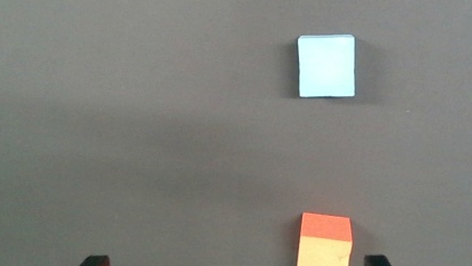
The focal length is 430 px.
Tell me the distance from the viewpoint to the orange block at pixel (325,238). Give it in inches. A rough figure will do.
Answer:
20 in
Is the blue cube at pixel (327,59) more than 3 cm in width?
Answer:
Yep
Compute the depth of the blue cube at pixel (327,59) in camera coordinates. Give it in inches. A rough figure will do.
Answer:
18 in
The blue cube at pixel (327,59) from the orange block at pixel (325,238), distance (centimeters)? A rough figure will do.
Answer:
21 cm
